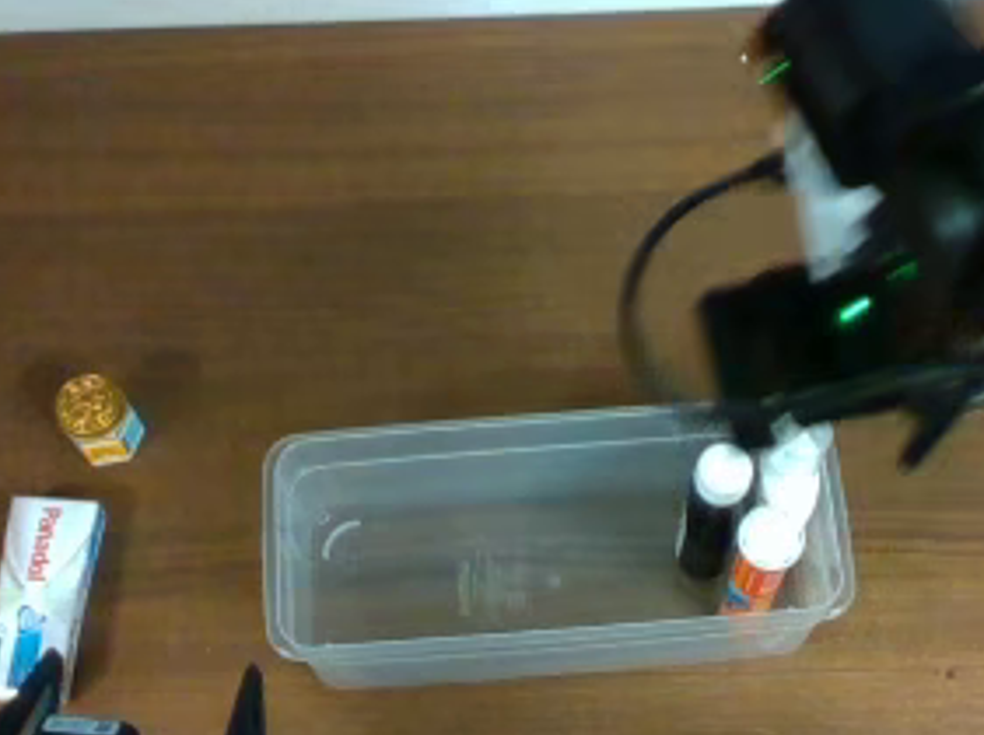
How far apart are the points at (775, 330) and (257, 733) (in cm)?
32.0
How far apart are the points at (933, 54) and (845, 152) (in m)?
0.043
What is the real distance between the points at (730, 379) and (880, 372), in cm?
6.2
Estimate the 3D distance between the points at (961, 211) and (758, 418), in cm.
20.0
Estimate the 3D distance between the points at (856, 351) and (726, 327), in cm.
5.8
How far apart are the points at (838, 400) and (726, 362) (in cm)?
4.8
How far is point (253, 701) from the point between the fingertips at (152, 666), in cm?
5.4
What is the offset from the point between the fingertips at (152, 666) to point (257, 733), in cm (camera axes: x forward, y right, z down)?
-1.1, 5.2, 3.0
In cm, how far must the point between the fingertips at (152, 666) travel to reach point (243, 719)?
6.5
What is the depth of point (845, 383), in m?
0.606
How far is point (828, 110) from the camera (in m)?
0.526
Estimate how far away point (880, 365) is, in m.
0.586
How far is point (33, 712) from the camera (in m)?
0.764
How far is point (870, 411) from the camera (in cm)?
60.4
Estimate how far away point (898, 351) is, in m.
0.565
